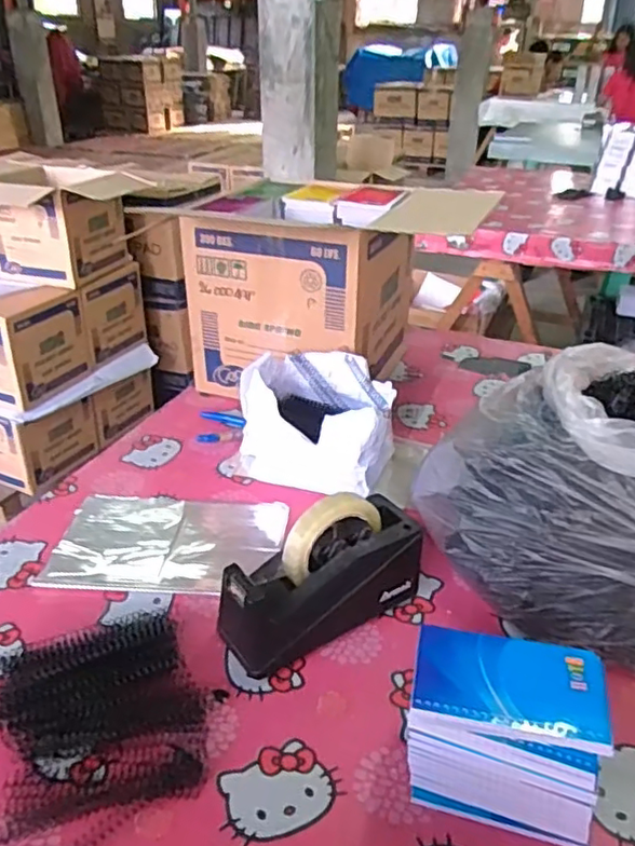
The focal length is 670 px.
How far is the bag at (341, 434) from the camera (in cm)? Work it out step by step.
Endpoints: (239, 395), (396, 395)
Actual size ≈ 21.0 cm
Size in pixels = 396 - 239 = 157 px
Distance from the camera = focal length * actual size / size in pixels = 670 * 21.0 / 157 = 89.6 cm
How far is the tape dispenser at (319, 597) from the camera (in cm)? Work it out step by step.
Endpoints: (217, 633), (418, 524)
Actual size ≈ 22.0 cm
Size in pixels = sqrt((418 - 217)^2 + (633 - 524)^2) = 229 px
Distance from the camera = focal length * actual size / size in pixels = 670 * 22.0 / 229 = 64.4 cm
